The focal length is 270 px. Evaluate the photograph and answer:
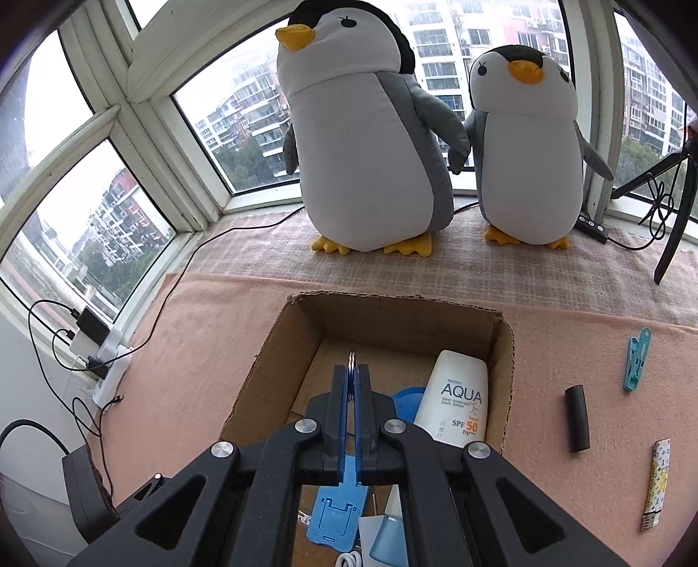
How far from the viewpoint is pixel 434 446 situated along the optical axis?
0.065 metres

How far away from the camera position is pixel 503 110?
0.522 ft

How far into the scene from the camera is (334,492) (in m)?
0.160

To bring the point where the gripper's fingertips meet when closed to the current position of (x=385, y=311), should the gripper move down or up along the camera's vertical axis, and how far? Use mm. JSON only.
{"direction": "up", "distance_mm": 30}

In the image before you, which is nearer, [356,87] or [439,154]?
[356,87]

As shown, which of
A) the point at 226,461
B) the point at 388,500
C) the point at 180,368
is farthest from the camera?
the point at 180,368

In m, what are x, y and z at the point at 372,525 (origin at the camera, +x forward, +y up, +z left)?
(0.127, -0.140, -0.014)

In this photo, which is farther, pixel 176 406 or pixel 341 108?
pixel 176 406

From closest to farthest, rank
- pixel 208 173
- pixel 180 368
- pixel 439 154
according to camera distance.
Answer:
1. pixel 439 154
2. pixel 180 368
3. pixel 208 173

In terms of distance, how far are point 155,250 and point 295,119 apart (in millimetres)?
466

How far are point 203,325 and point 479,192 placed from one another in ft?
1.259

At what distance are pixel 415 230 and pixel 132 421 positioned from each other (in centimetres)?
47.1

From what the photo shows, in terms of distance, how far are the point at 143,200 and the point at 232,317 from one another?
40.1 centimetres

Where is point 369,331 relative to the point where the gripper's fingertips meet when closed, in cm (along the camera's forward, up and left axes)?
(9.2, 1.3, -1.5)

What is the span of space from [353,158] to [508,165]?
0.147 metres

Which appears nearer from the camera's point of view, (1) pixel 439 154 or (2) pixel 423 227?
(1) pixel 439 154

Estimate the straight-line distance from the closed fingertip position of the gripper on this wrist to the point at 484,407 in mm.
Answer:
90

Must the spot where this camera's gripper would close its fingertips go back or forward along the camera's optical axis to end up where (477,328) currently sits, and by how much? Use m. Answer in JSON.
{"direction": "forward", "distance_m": 0.036}

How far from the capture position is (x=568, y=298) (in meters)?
0.200

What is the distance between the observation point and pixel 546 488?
0.120 metres

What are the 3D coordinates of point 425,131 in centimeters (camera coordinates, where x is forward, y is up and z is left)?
(21.5, 16.5, -7.2)

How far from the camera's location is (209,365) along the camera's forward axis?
0.288 m

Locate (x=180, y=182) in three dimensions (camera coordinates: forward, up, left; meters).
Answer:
(0.445, 0.254, 0.359)

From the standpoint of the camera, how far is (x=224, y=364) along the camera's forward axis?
281 millimetres

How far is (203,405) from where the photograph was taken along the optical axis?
25.6 cm

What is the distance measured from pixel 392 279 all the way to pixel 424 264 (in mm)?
39

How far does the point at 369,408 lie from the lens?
0.086 m
